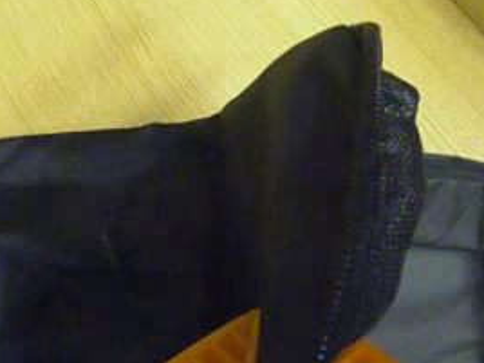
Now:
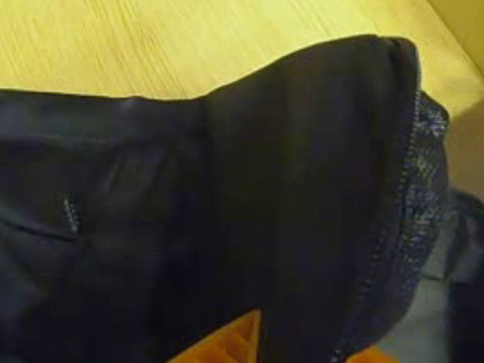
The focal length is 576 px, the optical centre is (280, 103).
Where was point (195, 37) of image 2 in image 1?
[218, 53]
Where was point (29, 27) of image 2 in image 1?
[50, 64]
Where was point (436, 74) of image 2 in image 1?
[461, 59]
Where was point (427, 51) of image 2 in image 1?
[448, 37]
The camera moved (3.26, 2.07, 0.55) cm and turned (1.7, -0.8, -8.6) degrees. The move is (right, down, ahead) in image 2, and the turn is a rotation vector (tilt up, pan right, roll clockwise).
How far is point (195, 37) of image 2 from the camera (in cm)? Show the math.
Match in image 1: (218, 53)
Lens distortion: too large to triangulate
Estimated depth ≈ 43.9 cm
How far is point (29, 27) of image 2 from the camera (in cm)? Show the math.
Match in image 1: (50, 64)
Lens distortion: too large to triangulate
Estimated depth ≈ 43.9 cm
